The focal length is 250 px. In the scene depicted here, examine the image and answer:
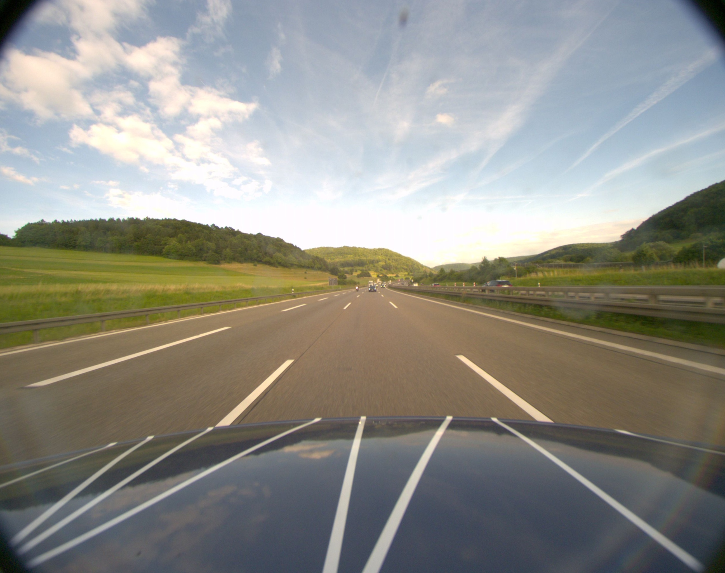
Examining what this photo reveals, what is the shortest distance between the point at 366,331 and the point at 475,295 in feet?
35.7

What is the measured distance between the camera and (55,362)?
247 inches

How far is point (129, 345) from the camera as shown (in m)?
7.88

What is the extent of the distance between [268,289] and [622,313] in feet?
143

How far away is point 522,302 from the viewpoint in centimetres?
1171

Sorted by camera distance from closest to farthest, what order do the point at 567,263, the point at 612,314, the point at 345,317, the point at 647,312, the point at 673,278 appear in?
the point at 647,312, the point at 612,314, the point at 345,317, the point at 673,278, the point at 567,263

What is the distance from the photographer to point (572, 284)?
34.4 m

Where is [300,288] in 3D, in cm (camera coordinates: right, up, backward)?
(-1474, 23, -5954)

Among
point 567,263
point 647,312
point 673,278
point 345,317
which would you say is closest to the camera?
point 647,312

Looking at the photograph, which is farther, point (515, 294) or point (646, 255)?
point (646, 255)

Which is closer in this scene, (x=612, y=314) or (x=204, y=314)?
(x=612, y=314)

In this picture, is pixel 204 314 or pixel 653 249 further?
pixel 653 249

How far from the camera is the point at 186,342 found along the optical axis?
26.8ft

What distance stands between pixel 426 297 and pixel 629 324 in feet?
69.5

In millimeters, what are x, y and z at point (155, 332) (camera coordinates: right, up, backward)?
(-8301, -1718, -10145)

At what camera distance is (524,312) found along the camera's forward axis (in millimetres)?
11462

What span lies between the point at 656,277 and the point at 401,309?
28.2m

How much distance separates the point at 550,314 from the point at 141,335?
51.2ft

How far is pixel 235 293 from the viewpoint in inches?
1270

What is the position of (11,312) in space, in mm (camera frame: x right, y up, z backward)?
(-17180, -1132, -12402)

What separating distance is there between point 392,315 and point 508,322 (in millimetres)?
5415

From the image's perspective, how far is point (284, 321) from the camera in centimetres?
1216

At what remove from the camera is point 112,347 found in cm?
769
